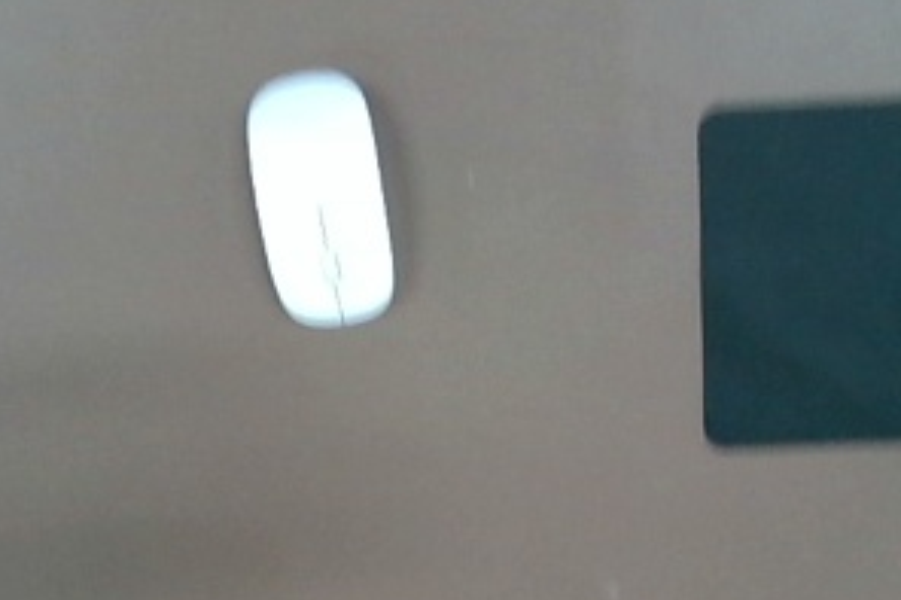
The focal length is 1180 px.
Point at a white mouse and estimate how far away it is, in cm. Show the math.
Position in the image: (308, 123)
Edges: (300, 71), (338, 324)
Size in pixels = sqrt((338 - 300)^2 + (324 - 71)^2) = 256 px
Actual size ≈ 11.8 cm
Depth = focal length * actual size / size in pixels = 1180 * 11.8 / 256 = 54.4 cm
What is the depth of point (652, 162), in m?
0.54
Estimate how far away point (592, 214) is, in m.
0.55
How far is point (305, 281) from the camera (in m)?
0.56
